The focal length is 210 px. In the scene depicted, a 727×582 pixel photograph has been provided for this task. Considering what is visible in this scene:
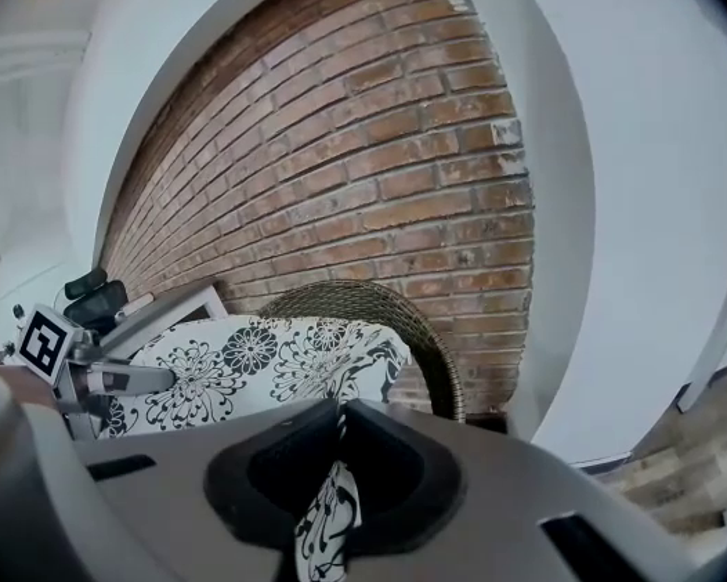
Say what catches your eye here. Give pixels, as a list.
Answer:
- cushion [326,526]

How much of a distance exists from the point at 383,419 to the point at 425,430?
18 millimetres

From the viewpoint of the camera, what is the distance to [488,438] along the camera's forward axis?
6.3cm

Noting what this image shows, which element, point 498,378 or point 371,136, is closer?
point 371,136

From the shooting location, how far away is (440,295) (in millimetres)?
494

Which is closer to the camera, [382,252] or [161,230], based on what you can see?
[382,252]

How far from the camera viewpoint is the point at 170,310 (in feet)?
1.724

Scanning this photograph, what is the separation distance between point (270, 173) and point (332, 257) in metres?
0.280

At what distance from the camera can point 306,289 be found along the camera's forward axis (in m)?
0.511

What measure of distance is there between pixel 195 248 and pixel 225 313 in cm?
29.9

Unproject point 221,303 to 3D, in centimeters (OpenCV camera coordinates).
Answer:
(-56.1, 4.7, 72.3)

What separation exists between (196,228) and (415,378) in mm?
956

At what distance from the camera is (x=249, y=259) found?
24.61 inches

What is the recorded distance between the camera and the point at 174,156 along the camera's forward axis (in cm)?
52.5

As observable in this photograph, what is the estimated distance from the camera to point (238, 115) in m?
0.416

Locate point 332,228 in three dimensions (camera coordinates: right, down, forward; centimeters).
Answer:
(-7.5, -15.4, 50.0)

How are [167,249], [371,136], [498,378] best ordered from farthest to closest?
[167,249], [498,378], [371,136]

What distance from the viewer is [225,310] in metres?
0.798
